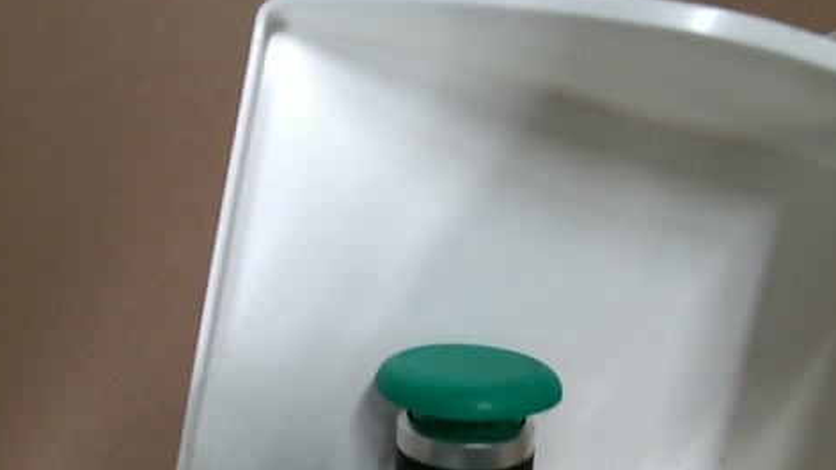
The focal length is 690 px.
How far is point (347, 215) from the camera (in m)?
0.148
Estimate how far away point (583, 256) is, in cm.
16.5
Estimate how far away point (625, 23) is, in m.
0.109
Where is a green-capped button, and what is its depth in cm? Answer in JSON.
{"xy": [465, 392], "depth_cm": 13.5}
